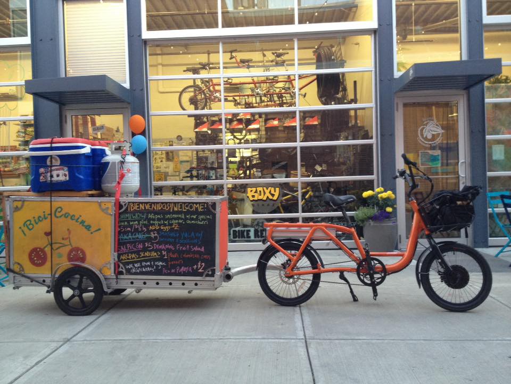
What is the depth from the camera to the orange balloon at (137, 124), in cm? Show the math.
Edges: (136, 114), (136, 134)
True size across the line of sight ≈ 35.8 cm
Size in pixels = 134 - 114 = 20 px
Focal length ≈ 500 px
Depth = focal length · true size / size in pixels = 500 · 35.8 / 20 = 895.0 cm
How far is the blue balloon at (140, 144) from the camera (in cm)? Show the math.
Edges: (138, 134), (138, 154)
True size across the line of sight ≈ 35.1 cm
Size in pixels = 154 - 134 = 20 px
Depth = focal length · true size / size in pixels = 500 · 35.1 / 20 = 877.5 cm
